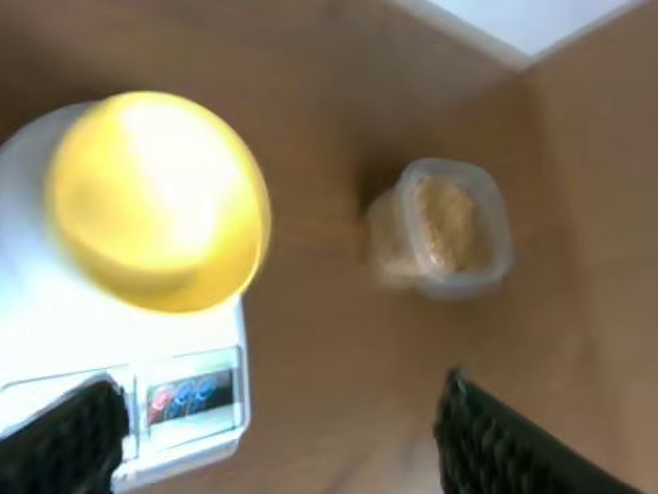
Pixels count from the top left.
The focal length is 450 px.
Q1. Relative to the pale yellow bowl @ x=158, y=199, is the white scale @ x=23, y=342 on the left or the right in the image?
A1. left

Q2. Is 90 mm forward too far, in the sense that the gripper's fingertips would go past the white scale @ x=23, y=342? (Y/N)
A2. N.

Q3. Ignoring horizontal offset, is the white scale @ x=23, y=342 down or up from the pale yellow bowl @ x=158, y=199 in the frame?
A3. down

